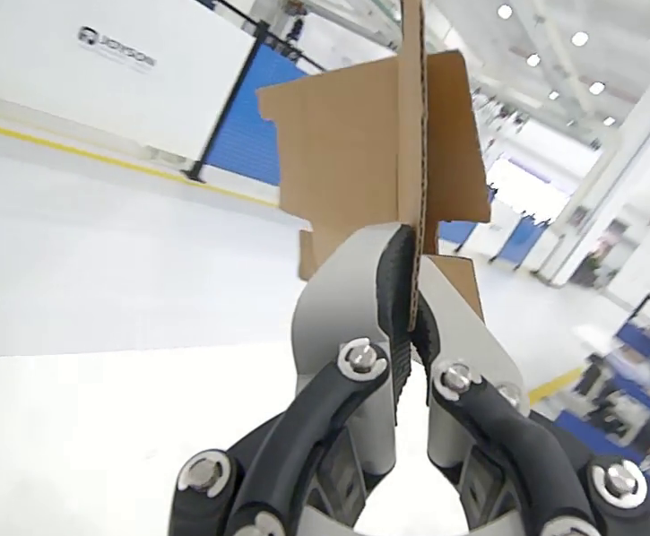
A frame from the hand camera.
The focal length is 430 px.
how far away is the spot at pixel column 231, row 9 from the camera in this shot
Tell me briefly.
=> Roughly 2.69 meters from the viewpoint.
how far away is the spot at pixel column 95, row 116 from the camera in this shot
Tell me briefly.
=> Roughly 2.64 meters from the viewpoint.
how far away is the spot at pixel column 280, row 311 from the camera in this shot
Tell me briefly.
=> Roughly 2.22 meters from the viewpoint.
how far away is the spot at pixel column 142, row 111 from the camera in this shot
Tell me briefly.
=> Roughly 2.75 meters from the viewpoint.
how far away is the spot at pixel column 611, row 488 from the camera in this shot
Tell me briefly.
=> Roughly 0.06 meters from the viewpoint.
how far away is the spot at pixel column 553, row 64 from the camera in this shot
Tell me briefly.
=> Roughly 5.52 meters from the viewpoint.
